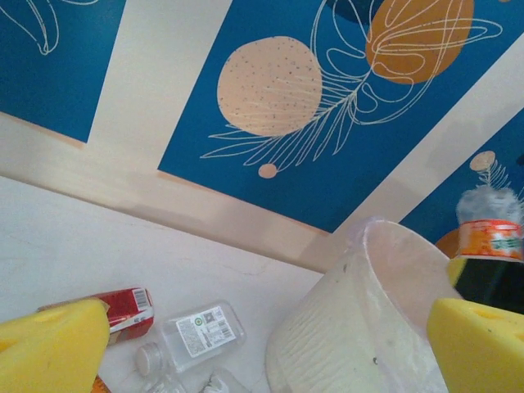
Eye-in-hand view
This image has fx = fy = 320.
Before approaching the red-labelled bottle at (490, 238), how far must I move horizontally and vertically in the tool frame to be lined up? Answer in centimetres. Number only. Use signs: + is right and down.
(24.1, 11.7)
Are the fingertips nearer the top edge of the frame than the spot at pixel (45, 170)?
no
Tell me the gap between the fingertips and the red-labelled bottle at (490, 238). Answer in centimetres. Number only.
34.7
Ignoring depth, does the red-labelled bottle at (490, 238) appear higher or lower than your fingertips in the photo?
higher
